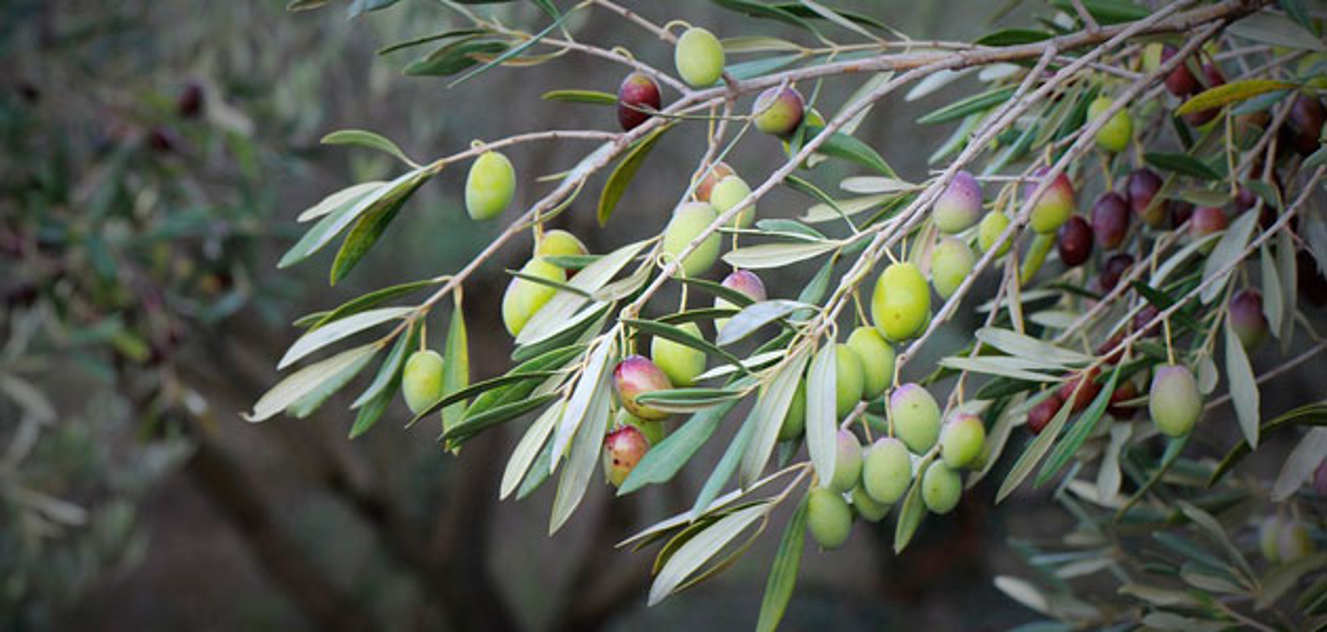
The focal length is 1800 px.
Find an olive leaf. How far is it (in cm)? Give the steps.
Pixel: (822, 411)
Opposite edges: (820, 479), (826, 344)
Span in pixels = √((826 - 820)² + (479 - 344)²) = 135 px
True span ≈ 3.8 cm
Distance from the camera = focal length · true span / span in pixels = 1800 · 3.8 / 135 = 50.7 cm
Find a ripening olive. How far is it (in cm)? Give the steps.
Pixel: (900, 302)
Opposite edges: (898, 340), (904, 264)
Span in pixels = √((904 - 898)² + (340 - 264)²) = 76 px
True span ≈ 2.2 cm
Distance from the camera = focal length · true span / span in pixels = 1800 · 2.2 / 76 = 52.1 cm
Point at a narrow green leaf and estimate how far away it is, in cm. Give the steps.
Pixel: (582, 447)
Opposite edges: (552, 534), (611, 346)
Span in pixels = √((611 - 552)² + (534 - 346)²) = 197 px
True span ≈ 5.6 cm
Distance from the camera = focal length · true span / span in pixels = 1800 · 5.6 / 197 = 51.2 cm
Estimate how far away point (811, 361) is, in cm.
51.6
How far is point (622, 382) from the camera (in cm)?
51.2
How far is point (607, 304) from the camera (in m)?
0.53
